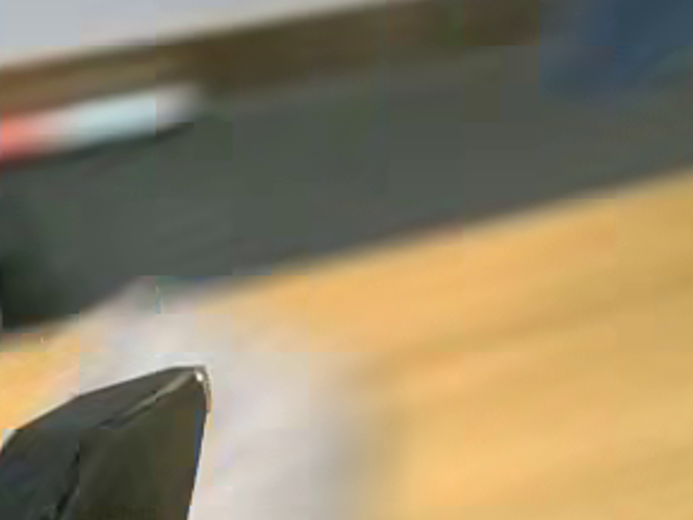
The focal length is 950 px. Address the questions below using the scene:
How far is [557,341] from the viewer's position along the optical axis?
20.6 cm

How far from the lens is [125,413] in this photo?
0.08 metres

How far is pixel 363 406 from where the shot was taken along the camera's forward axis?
199 millimetres

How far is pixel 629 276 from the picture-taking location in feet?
0.71

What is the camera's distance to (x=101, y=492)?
0.07 metres

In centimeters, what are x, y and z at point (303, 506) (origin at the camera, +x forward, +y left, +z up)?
(18.7, 0.9, -4.9)

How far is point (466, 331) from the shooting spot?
0.21 m

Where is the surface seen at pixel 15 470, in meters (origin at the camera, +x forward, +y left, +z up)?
(0.075, 0.026, -0.016)

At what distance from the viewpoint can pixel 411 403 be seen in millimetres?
199

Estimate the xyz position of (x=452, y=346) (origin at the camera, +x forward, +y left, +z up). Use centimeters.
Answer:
(20.7, -2.3, -1.9)

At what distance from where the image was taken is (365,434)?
195mm

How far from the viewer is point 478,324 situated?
0.21 m
